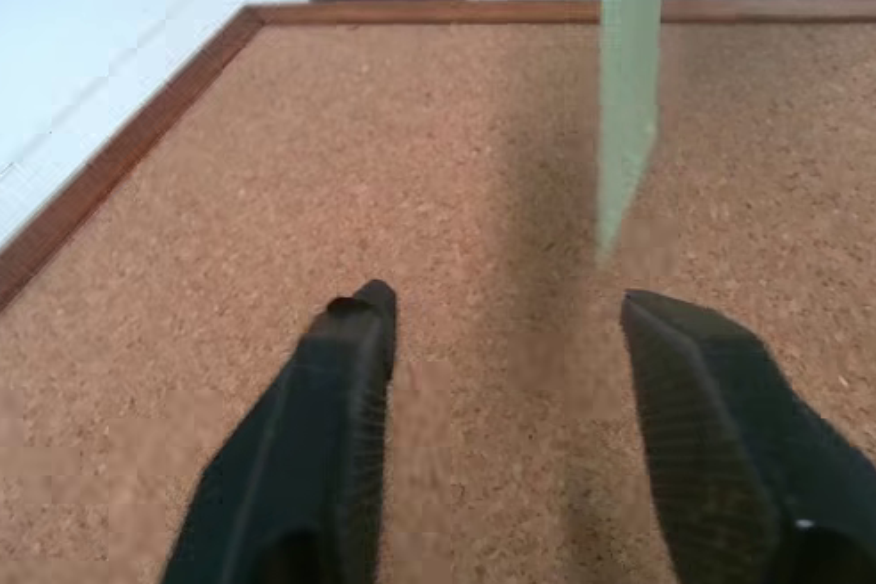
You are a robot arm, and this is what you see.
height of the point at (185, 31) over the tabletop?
0.0 cm
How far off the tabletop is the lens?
13.9 cm
